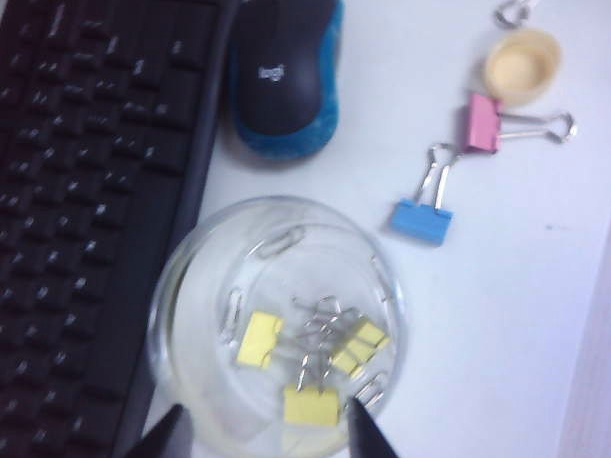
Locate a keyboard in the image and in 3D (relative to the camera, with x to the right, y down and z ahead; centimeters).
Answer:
[83, 190], at (-11.6, -2.0, 24.1)

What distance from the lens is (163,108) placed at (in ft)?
0.789

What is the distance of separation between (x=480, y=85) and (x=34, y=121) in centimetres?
23.6

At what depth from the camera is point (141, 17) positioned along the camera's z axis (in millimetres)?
251

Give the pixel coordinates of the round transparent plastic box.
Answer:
(279,326)

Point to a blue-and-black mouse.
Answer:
(285, 72)

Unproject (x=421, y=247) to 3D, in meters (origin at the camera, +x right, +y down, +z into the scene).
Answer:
(0.056, 0.009, 0.218)

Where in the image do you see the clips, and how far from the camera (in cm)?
[311,406], 21.6 cm

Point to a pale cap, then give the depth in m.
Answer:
(522,66), 0.214 m

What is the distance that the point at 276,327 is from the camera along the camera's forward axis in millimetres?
228

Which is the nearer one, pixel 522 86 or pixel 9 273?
pixel 522 86

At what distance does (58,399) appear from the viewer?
227 millimetres

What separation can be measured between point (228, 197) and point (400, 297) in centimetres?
10.6

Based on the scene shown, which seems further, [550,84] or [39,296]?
[39,296]

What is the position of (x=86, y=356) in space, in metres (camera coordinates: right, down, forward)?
(-0.109, 0.063, 0.228)

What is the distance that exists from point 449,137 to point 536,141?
3.9 cm

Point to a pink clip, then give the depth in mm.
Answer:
(480,123), 212 mm

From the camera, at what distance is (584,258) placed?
0.658 ft

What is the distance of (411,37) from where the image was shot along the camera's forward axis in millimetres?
237

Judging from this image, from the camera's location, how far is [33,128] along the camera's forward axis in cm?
25.1

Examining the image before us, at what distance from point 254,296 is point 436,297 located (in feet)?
0.299

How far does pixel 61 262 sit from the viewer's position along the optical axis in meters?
0.237

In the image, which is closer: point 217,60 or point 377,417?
point 377,417
